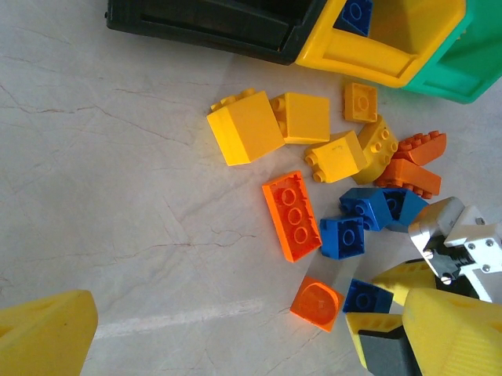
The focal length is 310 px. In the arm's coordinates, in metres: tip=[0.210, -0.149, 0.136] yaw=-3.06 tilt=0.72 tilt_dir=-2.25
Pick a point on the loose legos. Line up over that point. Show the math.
Loose legos: at (245, 127)
Spot straight below the gripper: (150, 251)
Offset right in the picture ≈ 0.049 m
Offset up in the picture ≈ 0.078 m
Picture right, in the arm's axes = (cos(yaw), sin(yaw)) = (cos(-3.06), sin(-3.06)) = (-0.997, -0.082)
Picture up, in the arm's axes = (-sin(yaw), cos(yaw)) = (0.082, -0.997)
Move = offset right × picture right + offset up × picture up = 0.049 × (-0.997, -0.082) + 0.078 × (0.082, -0.997) = (-0.042, -0.082) m
New position = tip + move = (0.210, -0.149) + (-0.042, -0.082) = (0.168, -0.231) m
Length of the move = √((-0.042)² + (-0.082)²) = 0.092 m
Already lined up (within 0.02 m)? 0.092 ≥ 0.02, so no
